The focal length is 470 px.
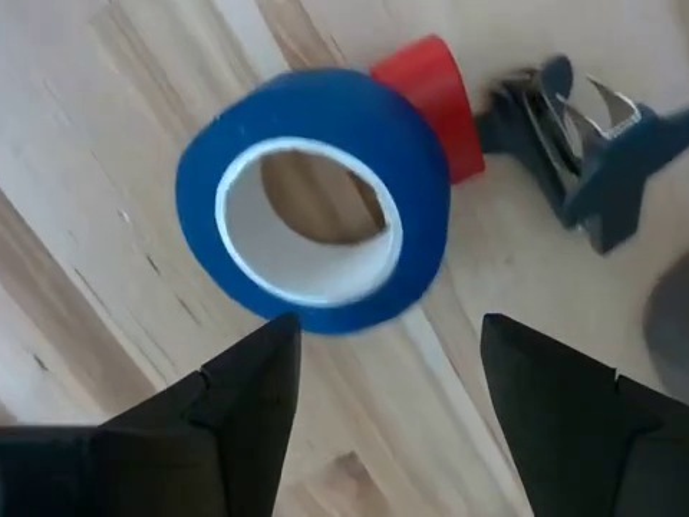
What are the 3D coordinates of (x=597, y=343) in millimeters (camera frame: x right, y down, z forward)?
(89, 30, 160)

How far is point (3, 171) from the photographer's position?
0.132m

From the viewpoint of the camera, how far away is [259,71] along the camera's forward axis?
5.11 inches

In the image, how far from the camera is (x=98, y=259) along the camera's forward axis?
0.141 m

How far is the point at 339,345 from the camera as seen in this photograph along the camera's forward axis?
0.153 metres

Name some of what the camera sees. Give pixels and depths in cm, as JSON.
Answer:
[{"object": "dark blue staple remover", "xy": [594, 144], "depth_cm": 9.8}, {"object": "blue tape roll", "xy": [310, 203], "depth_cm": 14.0}, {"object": "small red stapler", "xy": [437, 101], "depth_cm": 11.4}]

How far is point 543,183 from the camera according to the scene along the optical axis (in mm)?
136

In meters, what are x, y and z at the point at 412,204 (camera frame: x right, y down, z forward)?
(0.015, -0.012, 0.101)

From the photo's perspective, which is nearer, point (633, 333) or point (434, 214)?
point (434, 214)

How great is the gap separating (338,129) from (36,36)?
0.091 meters

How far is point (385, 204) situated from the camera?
0.333 ft

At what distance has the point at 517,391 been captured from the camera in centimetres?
8.8

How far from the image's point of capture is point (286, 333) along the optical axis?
93 mm

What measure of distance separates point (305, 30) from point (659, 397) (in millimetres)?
118

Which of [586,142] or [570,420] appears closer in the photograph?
[570,420]

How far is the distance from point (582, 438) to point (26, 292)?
0.152 metres

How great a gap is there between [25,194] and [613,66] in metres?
0.176

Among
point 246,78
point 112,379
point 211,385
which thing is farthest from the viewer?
point 112,379
